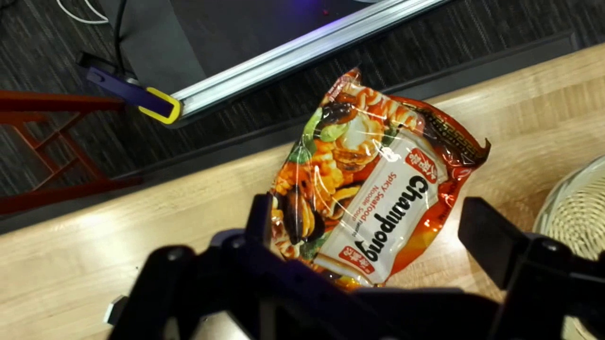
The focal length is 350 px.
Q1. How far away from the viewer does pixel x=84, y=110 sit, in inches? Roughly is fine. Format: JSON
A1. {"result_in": 40}

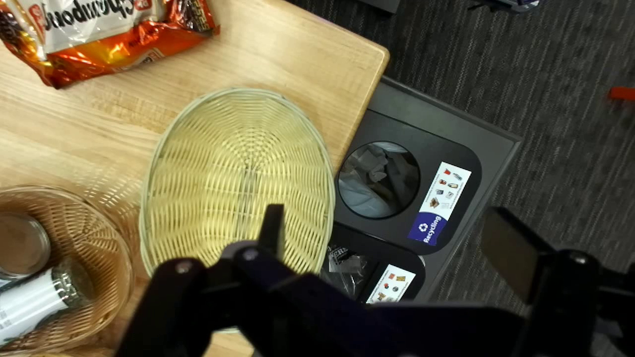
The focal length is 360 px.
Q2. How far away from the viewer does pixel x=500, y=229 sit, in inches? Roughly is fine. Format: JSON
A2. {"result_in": 6}

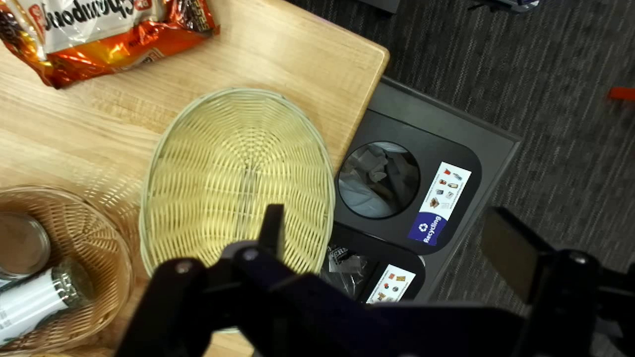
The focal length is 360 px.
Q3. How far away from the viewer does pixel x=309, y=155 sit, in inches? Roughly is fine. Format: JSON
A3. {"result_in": 13}

